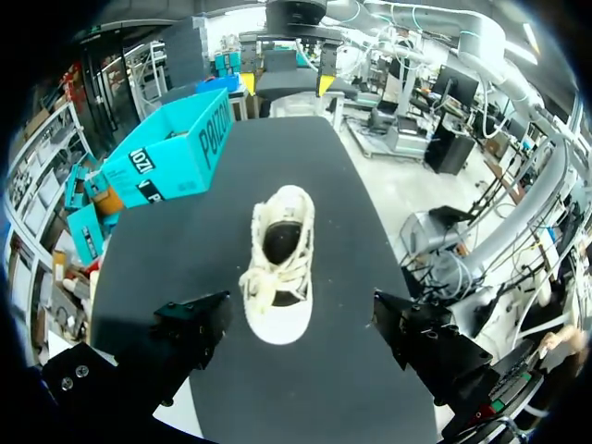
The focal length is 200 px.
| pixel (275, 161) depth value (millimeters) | 494 |
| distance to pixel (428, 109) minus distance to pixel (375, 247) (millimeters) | 1324 |
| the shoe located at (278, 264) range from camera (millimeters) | 240 |
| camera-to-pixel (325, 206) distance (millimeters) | 405 |
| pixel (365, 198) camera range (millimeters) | 430 |
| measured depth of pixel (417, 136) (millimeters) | 1685 |
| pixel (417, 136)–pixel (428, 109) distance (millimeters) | 530 |
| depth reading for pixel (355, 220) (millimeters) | 388 |
